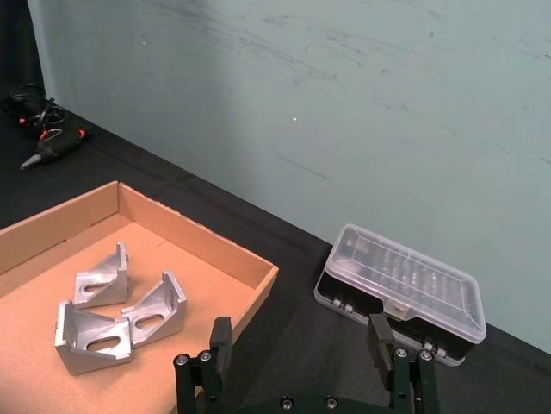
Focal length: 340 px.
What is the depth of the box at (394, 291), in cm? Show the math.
True size ~ 15.1 cm
Opposite edges: (327, 261), (484, 331)
Size in the image = sqrt((484 - 327)**2 + (331 - 261)**2) = 172 px
Distance from the camera = focal length * true size / size in the image = 340 * 15.1 / 172 = 29.8 cm
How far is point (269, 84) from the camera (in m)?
0.666
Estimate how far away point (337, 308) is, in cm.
33.6
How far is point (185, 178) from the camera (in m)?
0.467
